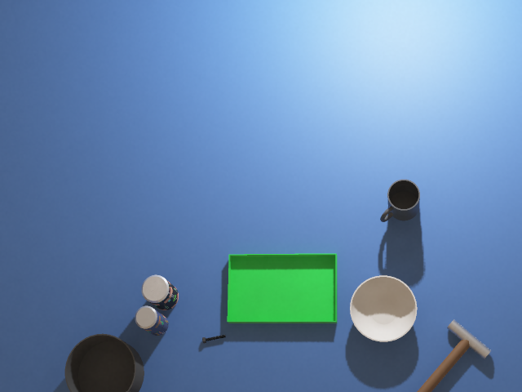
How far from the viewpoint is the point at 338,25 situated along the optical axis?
2.768 meters

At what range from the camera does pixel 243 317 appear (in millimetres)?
2607

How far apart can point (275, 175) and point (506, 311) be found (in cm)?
64.5

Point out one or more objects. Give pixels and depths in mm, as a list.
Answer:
- can [160, 292]: 2525 mm
- mug [402, 201]: 2628 mm

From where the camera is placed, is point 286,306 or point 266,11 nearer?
point 286,306

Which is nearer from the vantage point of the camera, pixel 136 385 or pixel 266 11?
pixel 136 385

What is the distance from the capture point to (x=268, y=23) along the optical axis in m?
2.795

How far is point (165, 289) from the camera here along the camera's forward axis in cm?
252.6

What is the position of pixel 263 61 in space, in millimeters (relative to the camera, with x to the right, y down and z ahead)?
(7, -343, 2770)

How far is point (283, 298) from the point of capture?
2606 mm

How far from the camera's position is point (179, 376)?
2594mm

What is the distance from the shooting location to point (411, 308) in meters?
2.537

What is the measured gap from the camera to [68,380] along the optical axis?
8.324ft

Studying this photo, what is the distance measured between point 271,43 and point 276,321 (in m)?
0.717

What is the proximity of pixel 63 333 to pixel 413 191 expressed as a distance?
91.9 centimetres

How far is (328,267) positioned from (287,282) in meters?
0.104

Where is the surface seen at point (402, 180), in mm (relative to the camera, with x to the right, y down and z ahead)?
(332, -35, 2542)
